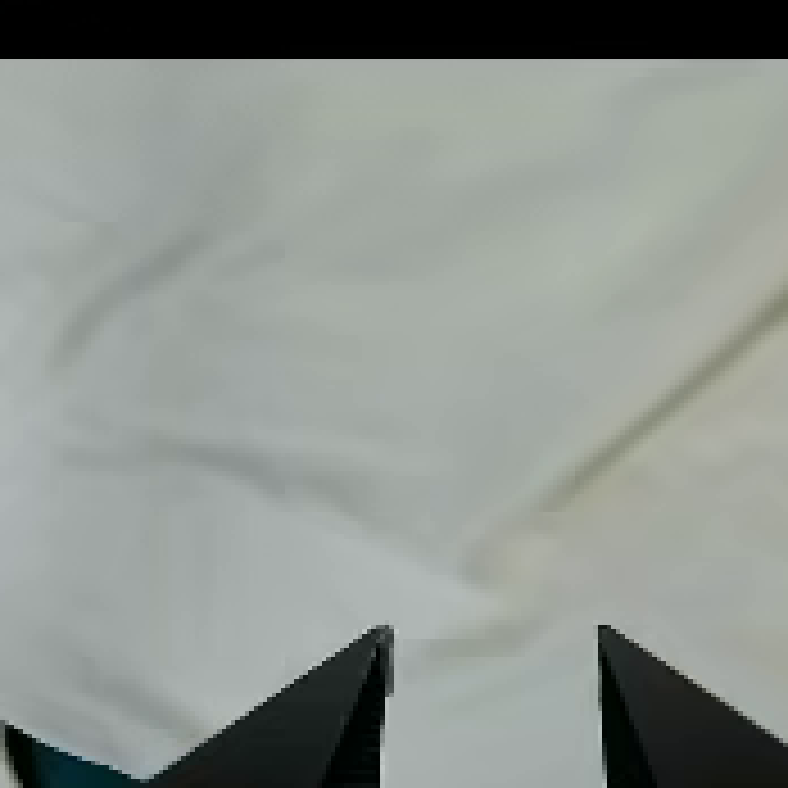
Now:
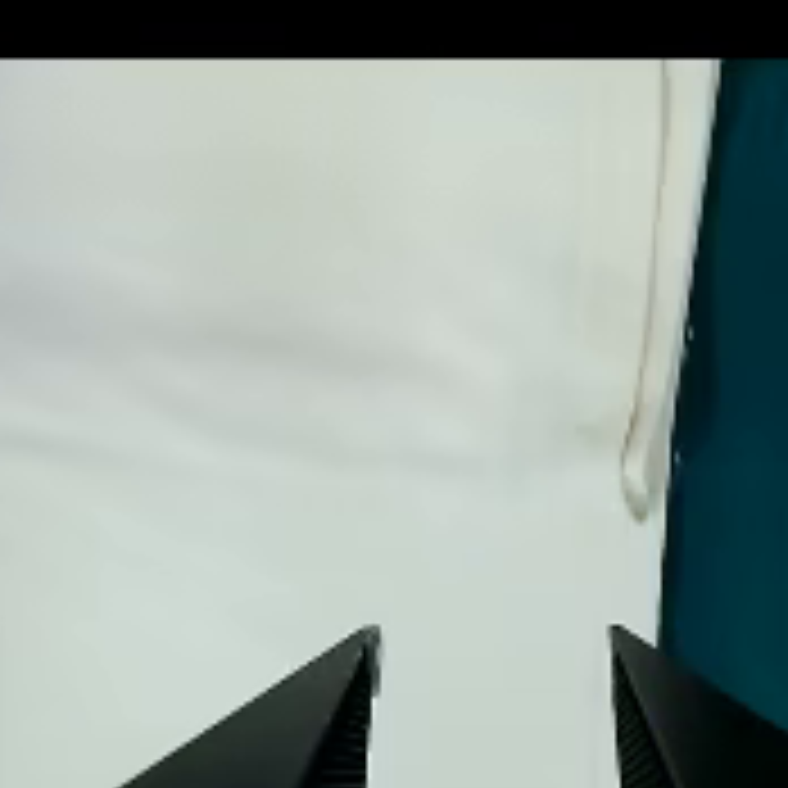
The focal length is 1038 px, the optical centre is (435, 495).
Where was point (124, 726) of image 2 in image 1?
[376, 606]
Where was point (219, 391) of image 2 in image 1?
[536, 291]
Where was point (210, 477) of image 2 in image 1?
[509, 372]
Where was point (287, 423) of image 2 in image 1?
[592, 327]
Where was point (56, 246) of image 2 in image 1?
[422, 146]
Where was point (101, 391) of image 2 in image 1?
[430, 281]
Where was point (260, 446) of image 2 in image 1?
[562, 346]
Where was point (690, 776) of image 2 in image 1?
on the gripper
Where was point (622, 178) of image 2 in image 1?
out of view
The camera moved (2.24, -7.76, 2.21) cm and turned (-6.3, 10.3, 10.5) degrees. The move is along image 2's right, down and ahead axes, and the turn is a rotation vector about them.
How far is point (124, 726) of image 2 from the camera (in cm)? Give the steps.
Match in image 1: (376, 606)
Lens distortion: small
With the camera's turn undone = (376, 606) rotated by (6.3, -10.3, -10.5) degrees = (198, 520)
Disparity in y = 520 − 726 = -206 px
Pixels from centre = 520 − 495 = 25 px
Depth = (focal length × move down − pixels from centre × move ahead) ÷ disparity = (1038 × (-7.76) − 25 × 2.21) ÷ (-206) = (-8054.88 − 55.25) ÷ (-206) = -8110.13 ÷ (-206) = 39.4 cm
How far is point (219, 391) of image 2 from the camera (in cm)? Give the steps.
Match in image 1: (536, 291)
Lens distortion: small
With the camera's turn undone = (536, 291) rotated by (6.3, -10.3, -10.5) degrees = (299, 171)
Disparity in y = 171 − 391 = -220 px
Pixels from centre = 171 − 495 = -324 px
Depth = (focal length × move down − pixels from centre × move ahead) ÷ disparity = (1038 × (-7.76) − (-324) × 2.21) ÷ (-220) = (-8054.88 − (-716.04)) ÷ (-220) = -7338.84 ÷ (-220) = 33.4 cm
